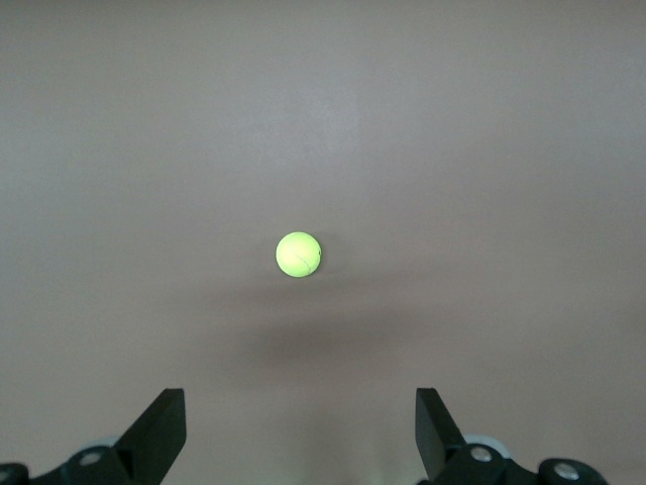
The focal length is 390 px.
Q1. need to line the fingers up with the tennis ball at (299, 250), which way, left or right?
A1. left

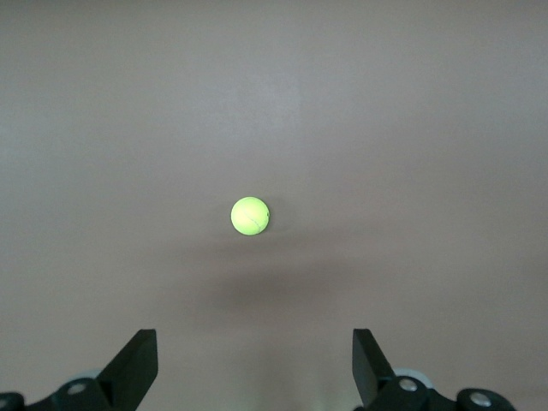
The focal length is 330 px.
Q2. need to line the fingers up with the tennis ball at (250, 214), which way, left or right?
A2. left

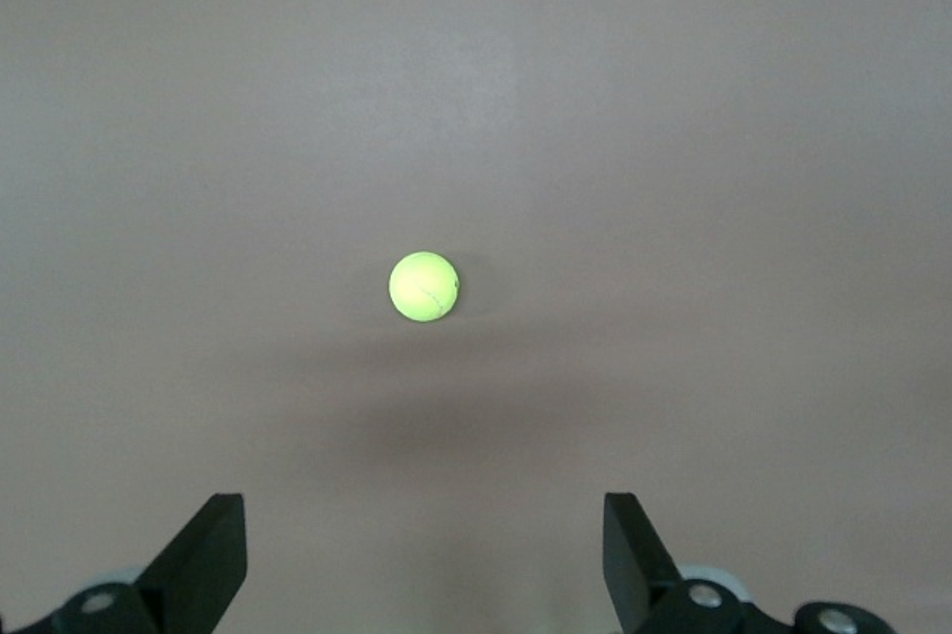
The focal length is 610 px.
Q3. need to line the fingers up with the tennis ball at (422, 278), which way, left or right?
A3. left

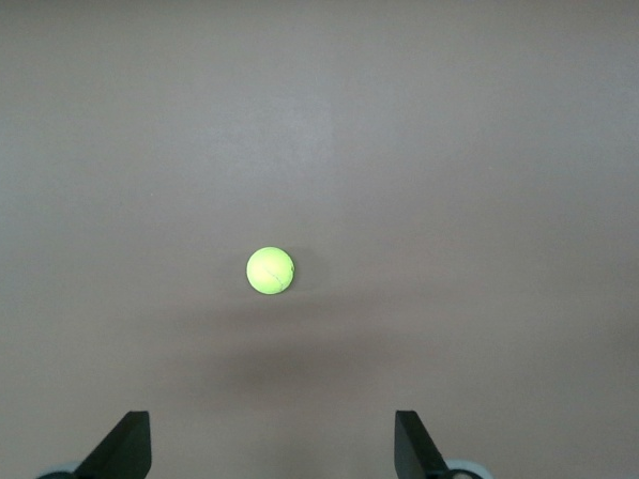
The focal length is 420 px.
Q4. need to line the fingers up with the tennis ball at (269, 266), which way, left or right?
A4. left

